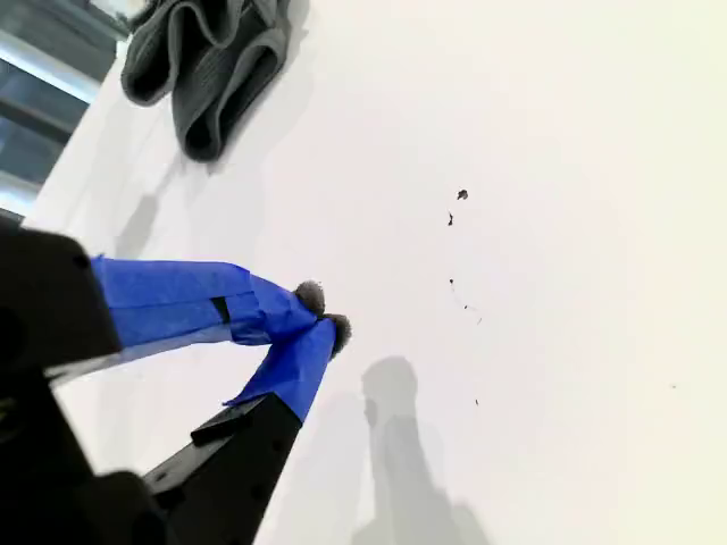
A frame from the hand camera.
Operator: What is the depth separation between pixel (654, 206) and pixel (501, 290), the farther of the two in m? Roughly is fine.
Robot: 0.02
Operator: Work out which of pixel (442, 208) and pixel (501, 320) is closer to the camera.
Robot: pixel (501, 320)
Operator: Tell me how far into the scene pixel (362, 459) sits, measured from the camera. [m] Roughly is fine.
Robot: 0.15
Operator: Need depth of pixel (481, 332) from the camera. [m] Roughly is fine.
Robot: 0.13
Operator: Kindly provide the distance between pixel (362, 459) and pixel (481, 332). [m] Roughly is fine.
Robot: 0.05
Operator: Compute the depth of pixel (703, 449) in camera coordinates. [m] Roughly is fine.
Robot: 0.09
